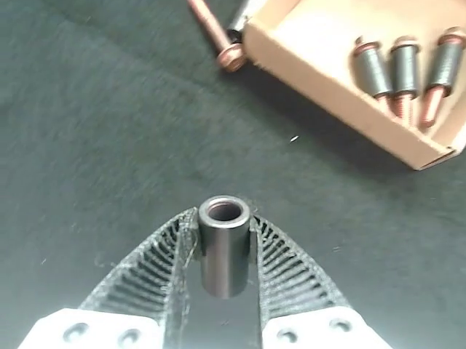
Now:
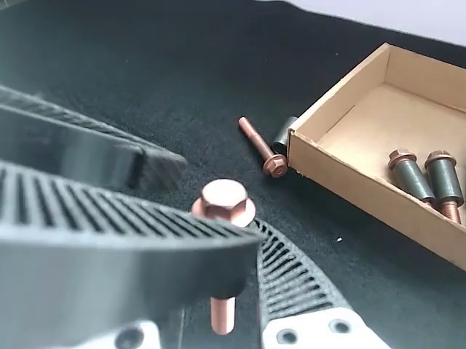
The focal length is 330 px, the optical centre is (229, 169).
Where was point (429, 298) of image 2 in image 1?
[371, 189]
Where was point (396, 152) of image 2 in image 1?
[361, 38]
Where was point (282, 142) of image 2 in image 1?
[238, 29]
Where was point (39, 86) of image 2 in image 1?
out of view
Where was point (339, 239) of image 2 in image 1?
[295, 138]
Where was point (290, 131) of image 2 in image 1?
[246, 18]
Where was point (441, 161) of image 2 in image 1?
[406, 49]
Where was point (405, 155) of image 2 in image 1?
[370, 43]
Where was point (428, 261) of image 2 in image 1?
[375, 154]
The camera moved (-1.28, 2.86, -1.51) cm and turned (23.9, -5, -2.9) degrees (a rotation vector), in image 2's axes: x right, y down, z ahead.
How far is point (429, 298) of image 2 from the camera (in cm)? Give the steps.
Same point in image 1: (371, 189)
Lens distortion: small
Corrected for the turn = (371, 189) rotated by (-23.9, 5, 2.9) degrees = (424, 355)
Shift in y = 355 - 298 = 57 px
Pixels from centre = 355 - 169 = 186 px
Depth = (focal length · move down - pixels from centre · move ahead) / shift = (330 · 2.86 - 186 · (-1.51)) / 57 = (943.8 - (-280.86)) / 57 = 1224.66 / 57 = 21.5 cm
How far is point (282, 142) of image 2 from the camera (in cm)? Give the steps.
Same point in image 1: (238, 29)
Lens distortion: small
Corrected for the turn = (238, 29) rotated by (-23.9, 5, 2.9) degrees = (269, 175)
Shift in y = 175 - 142 = 33 px
Pixels from centre = 175 - 169 = 6 px
Depth = (focal length · move down - pixels from centre · move ahead) / shift = (330 · 2.86 - 6 · (-1.51)) / 33 = (943.8 - (-9.06)) / 33 = 952.86 / 33 = 28.9 cm
